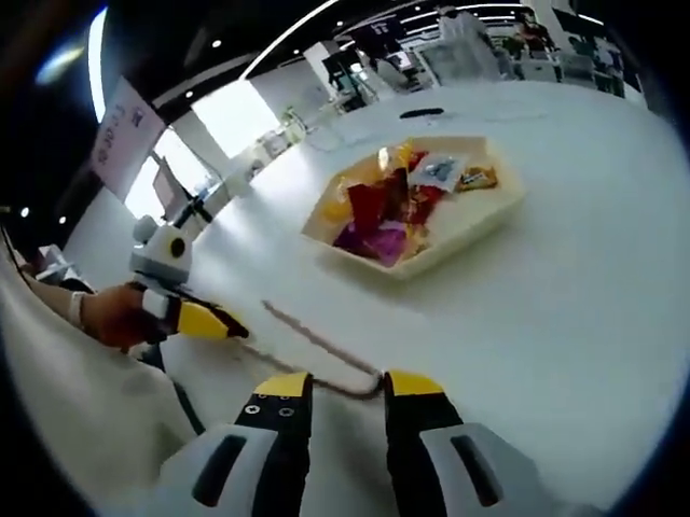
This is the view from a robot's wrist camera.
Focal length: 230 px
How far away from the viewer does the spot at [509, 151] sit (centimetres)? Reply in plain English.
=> Somewhere near 20.4cm.
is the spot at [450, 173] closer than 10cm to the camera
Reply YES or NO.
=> NO.
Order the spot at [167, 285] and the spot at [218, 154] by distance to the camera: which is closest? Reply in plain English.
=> The spot at [167, 285] is closer.
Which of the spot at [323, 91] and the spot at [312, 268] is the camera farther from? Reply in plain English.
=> It's the spot at [323, 91].
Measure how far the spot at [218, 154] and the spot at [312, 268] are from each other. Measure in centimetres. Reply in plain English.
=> Roughly 498.8cm in a straight line.
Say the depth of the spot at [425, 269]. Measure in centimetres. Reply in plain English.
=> About 16.2cm from the camera.
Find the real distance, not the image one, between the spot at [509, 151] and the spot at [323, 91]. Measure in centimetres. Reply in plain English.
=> Around 667.2cm, point to point.
